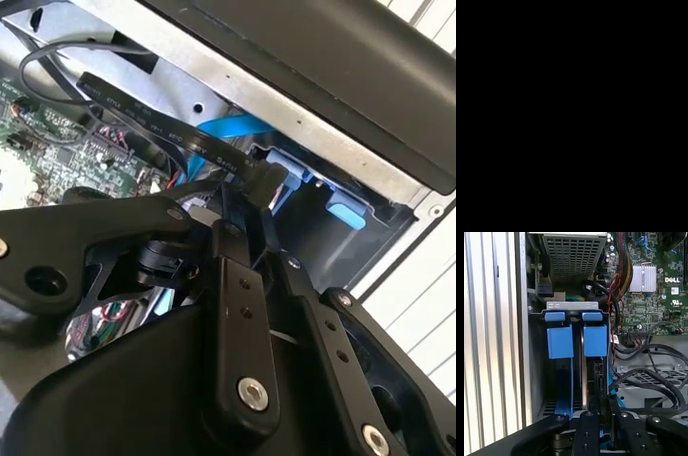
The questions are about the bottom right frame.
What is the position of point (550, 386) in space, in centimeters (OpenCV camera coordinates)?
(-3.8, 6.3, 27.9)

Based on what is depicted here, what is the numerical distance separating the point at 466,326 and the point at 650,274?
0.305m

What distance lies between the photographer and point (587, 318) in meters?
0.158

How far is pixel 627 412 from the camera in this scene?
4.59 inches

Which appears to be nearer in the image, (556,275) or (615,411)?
(615,411)

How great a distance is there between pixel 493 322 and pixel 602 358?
210 mm

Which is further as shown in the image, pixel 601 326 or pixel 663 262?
pixel 663 262

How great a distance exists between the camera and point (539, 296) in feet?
0.580

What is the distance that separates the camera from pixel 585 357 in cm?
16.6

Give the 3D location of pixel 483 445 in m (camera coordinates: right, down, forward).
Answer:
(-0.147, 0.162, 0.300)

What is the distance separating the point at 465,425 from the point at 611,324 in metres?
0.276

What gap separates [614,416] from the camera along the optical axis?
0.115m

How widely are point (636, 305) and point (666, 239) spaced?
103mm

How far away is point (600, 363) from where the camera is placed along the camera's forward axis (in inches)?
6.63

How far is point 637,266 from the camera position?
294 mm

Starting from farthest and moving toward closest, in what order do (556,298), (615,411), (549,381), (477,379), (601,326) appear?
(477,379) → (549,381) → (556,298) → (601,326) → (615,411)

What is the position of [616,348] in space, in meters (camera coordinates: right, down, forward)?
(0.066, 0.006, 0.298)

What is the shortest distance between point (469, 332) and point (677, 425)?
308 millimetres

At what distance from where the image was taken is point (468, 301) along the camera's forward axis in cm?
29.7

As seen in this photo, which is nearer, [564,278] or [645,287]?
[564,278]

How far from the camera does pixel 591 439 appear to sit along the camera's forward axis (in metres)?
0.084

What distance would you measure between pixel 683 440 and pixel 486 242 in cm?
35.2

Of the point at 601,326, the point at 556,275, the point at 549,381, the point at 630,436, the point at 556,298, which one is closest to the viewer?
the point at 630,436
